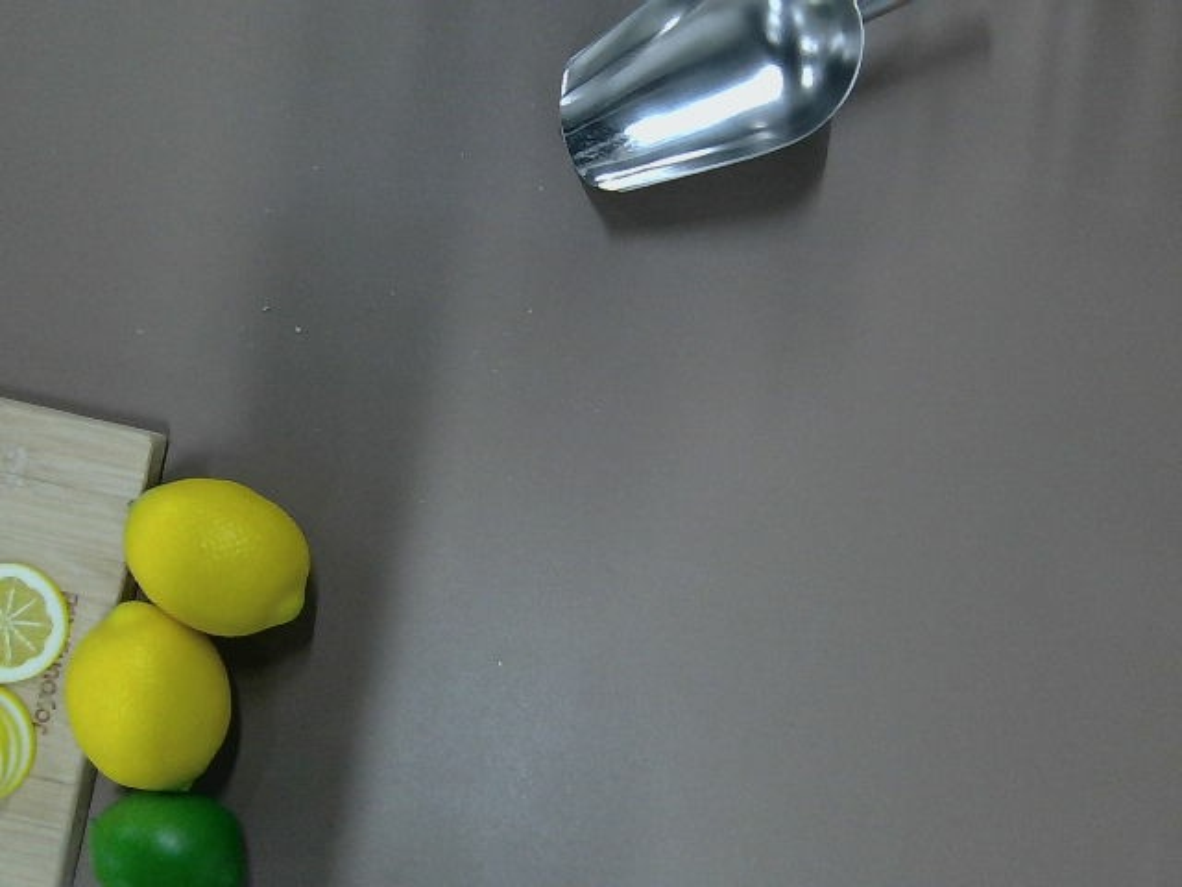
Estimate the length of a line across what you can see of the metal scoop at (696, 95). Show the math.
Actual span ≈ 13.8 cm
Endpoints: (562, 95), (848, 95)
Span in the image = 848 − 562 = 286 px
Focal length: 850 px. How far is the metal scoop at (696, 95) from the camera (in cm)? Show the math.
Depth = focal length × actual span / span in the image = 850 × 13.8 / 286 = 41.0 cm
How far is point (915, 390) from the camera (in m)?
0.444
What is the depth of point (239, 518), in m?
0.387
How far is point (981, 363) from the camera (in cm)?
44.5
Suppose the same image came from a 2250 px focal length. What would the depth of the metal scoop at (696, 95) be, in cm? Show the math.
Depth = focal length × actual span / span in the image = 2250 × 13.8 / 286 = 108.6 cm
